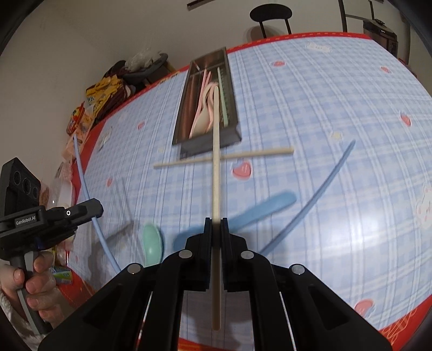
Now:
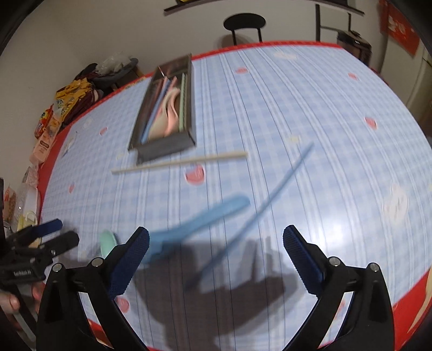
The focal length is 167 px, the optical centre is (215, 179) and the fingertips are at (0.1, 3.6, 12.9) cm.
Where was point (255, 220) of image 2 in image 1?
[300, 216]
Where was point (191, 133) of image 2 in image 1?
[237, 128]
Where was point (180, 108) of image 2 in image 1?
[221, 102]
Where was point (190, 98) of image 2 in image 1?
[232, 92]
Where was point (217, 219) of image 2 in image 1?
[266, 215]
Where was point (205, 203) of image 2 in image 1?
[253, 199]
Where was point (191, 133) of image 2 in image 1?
[236, 128]
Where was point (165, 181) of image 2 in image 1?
[210, 176]
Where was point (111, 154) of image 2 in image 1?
[152, 148]
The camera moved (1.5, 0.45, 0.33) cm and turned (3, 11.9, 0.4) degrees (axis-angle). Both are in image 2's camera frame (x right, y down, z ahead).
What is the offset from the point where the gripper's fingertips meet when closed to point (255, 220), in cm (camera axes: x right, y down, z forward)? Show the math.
In image 1: (300, 216)
Lens distortion: too large to triangulate
Depth ≈ 16.5 cm
Right of the camera ≈ 4.1 cm
Down from the camera ≈ 4.2 cm
Offset = (right, down, depth) − fingertips = (4.1, 4.2, 16.5) − (0.1, 3.6, 12.9) = (4.0, 0.6, 3.6) cm
Is that point where the fingertips would close? no
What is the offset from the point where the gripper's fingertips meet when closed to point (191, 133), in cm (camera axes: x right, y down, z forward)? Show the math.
In image 1: (237, 128)
Lens distortion: too large to triangulate
Depth ≈ 21.2 cm
Right of the camera ≈ -3.1 cm
Down from the camera ≈ -6.0 cm
Offset = (right, down, depth) − fingertips = (-3.1, -6.0, 21.2) − (0.1, 3.6, 12.9) = (-3.2, -9.6, 8.3) cm
Is that point where the fingertips would close? no
